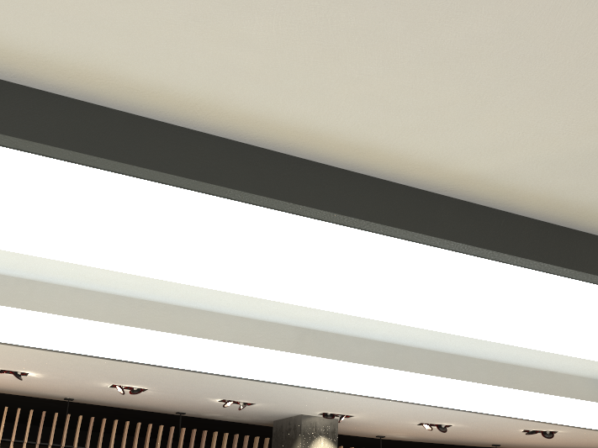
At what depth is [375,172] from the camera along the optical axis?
361 centimetres

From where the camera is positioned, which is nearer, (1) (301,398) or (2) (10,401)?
(1) (301,398)

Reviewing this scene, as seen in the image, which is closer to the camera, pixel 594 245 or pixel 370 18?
pixel 370 18

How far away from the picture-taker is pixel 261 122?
3.22 meters

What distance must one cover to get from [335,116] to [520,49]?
81 cm

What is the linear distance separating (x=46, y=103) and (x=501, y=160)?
2010 millimetres

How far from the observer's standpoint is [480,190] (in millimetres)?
3732

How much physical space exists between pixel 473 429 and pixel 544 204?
8.69 m

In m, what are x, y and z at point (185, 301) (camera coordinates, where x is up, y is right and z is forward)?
(-0.62, -0.90, 5.90)

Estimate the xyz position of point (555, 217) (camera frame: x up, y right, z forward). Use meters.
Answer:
(0.04, 1.35, 3.99)

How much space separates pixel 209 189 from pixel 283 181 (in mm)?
353

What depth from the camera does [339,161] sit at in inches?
139

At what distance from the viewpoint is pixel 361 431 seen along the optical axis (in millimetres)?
12973

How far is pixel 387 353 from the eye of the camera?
22.1 ft

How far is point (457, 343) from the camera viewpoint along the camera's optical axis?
6635 mm

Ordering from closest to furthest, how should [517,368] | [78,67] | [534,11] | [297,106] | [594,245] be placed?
[534,11] → [78,67] → [297,106] → [594,245] → [517,368]

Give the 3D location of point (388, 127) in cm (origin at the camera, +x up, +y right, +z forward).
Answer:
(41, 38, 320)

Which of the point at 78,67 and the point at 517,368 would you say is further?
the point at 517,368

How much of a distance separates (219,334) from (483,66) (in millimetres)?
3892

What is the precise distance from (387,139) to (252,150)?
61cm

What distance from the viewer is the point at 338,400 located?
10015 mm

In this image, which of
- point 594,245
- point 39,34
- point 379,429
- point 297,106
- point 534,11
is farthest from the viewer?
point 379,429

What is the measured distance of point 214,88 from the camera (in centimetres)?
299
